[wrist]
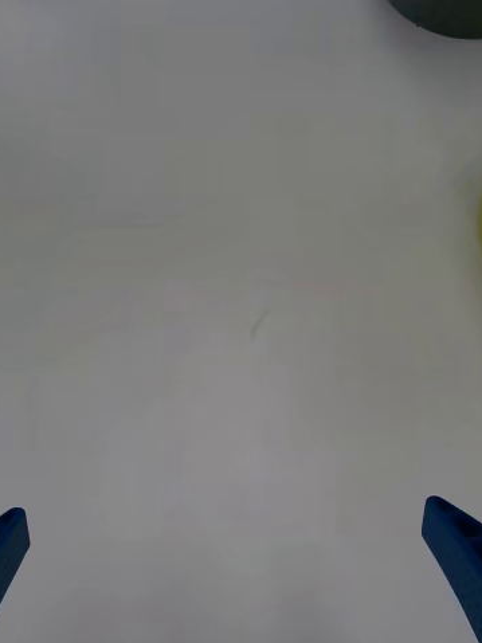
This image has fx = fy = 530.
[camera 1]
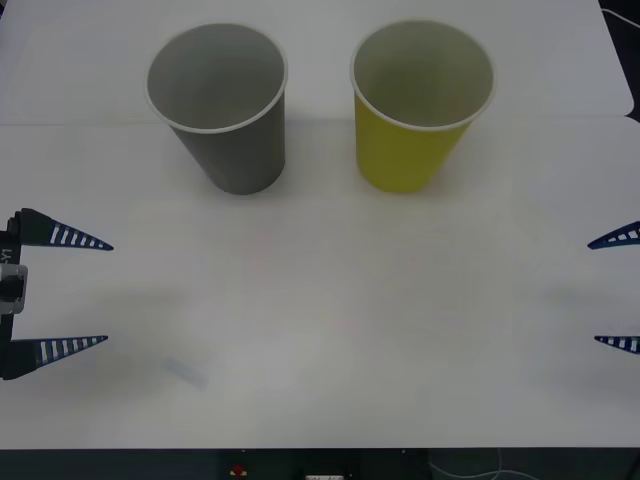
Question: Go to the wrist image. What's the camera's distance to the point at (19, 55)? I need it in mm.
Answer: 458

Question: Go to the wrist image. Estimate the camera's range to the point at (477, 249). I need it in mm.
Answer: 424

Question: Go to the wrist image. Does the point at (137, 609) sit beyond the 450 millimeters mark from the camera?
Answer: no

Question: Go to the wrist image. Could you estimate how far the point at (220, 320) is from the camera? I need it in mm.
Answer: 379

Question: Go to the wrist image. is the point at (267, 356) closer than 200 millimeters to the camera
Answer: no

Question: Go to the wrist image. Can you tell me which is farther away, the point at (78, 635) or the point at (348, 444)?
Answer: point at (348, 444)

